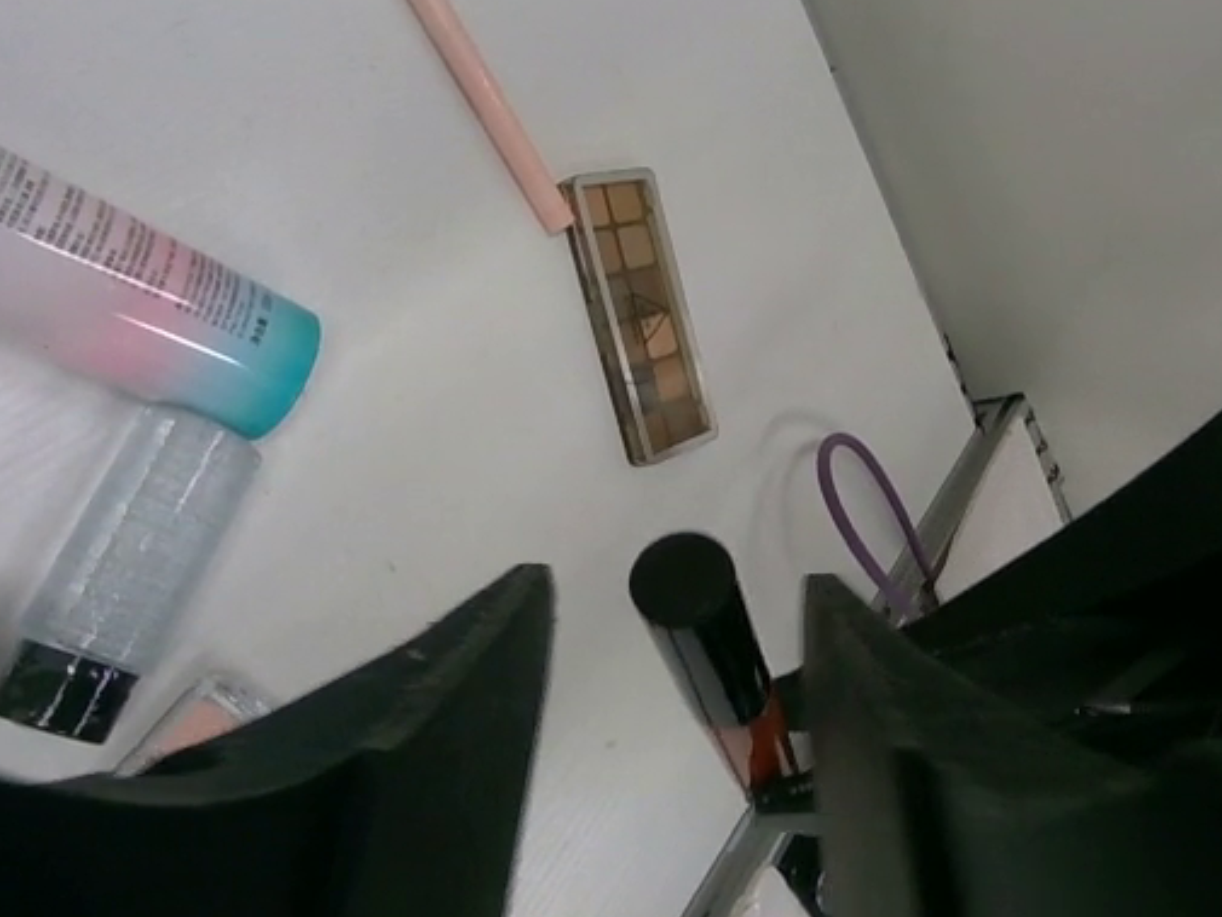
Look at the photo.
The eyeshadow palette seen at (623,248) lies at a distance from the bottle seen at (52,272) of about 0.232 meters.
The longest side of the eyeshadow palette seen at (623,248) is approximately 0.126 meters.
As for the eyeshadow palette seen at (623,248) and the bottle seen at (52,272), the farther away is the eyeshadow palette.
